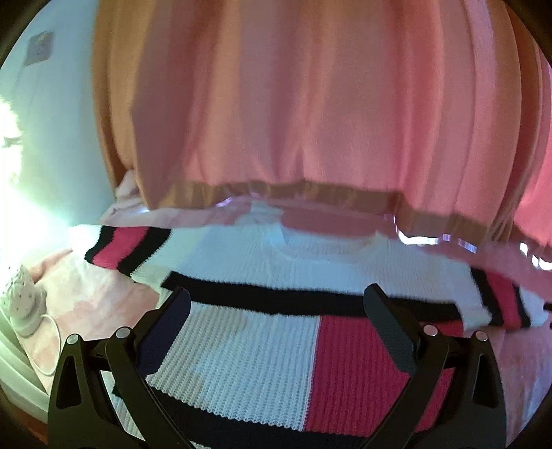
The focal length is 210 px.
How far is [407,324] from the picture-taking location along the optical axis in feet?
0.221

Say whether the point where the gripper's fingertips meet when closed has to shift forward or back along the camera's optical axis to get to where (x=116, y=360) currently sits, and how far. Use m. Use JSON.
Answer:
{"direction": "back", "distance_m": 0.084}

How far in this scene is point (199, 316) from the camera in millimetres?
275

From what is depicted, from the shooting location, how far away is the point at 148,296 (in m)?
0.295

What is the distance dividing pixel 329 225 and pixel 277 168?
0.546 feet

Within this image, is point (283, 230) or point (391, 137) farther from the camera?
point (283, 230)

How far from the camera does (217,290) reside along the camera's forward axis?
312mm

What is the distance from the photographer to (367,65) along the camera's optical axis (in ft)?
0.850

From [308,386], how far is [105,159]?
28.35 inches

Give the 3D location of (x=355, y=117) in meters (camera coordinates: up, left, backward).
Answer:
(0.191, -0.144, -0.324)

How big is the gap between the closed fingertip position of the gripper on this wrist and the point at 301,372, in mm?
168

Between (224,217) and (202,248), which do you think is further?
(224,217)

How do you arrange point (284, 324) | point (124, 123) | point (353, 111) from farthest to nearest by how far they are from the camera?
1. point (124, 123)
2. point (353, 111)
3. point (284, 324)

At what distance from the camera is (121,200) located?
500 mm

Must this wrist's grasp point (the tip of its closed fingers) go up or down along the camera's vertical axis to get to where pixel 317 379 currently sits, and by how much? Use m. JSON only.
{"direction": "down", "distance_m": 0.148}

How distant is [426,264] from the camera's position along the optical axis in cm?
34.9

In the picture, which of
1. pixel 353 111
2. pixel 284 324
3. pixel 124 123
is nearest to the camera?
pixel 284 324

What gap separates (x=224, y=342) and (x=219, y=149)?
13.81 inches

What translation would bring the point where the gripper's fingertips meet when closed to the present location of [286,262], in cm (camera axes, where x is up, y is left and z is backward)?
(-3.2, -2.1, -24.0)

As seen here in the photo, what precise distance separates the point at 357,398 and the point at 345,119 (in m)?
0.422

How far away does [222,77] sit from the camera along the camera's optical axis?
0.310 meters

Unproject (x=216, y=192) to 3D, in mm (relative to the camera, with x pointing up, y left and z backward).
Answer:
(75, 138, -478)

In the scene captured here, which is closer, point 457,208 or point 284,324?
point 284,324

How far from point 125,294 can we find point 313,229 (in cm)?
39.5

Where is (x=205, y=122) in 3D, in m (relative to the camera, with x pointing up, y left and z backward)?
(0.201, 0.138, -0.369)

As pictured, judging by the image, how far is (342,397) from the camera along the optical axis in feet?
0.570

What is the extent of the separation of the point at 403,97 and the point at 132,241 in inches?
24.28
